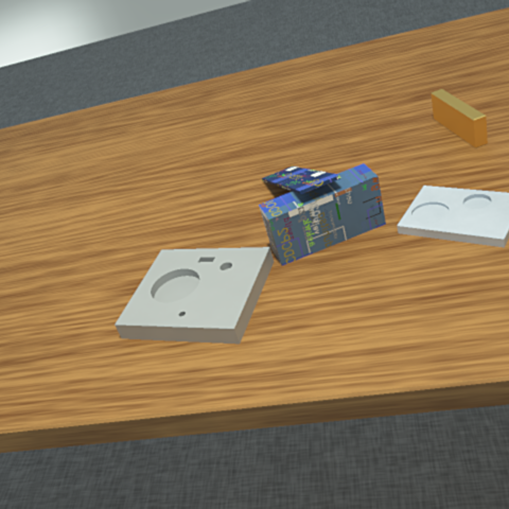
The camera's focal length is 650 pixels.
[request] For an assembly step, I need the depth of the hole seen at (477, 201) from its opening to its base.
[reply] around 0.2 inches
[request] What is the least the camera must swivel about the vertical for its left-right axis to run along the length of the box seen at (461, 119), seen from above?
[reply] around 74°
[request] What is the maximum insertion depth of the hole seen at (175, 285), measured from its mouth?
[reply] around 0.4 inches
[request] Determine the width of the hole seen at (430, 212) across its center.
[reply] around 1.4 inches
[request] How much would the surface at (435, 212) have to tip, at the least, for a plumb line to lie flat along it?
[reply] around 90°
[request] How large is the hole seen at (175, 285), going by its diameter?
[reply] around 2.0 inches
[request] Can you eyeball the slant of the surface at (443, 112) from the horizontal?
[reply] around 90°
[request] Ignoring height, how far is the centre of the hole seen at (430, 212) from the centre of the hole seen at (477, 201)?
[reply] around 1.7 inches
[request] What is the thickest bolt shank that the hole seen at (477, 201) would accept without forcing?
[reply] around 1.0 inches
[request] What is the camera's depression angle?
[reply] around 35°
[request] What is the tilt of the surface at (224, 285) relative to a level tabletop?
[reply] around 0°
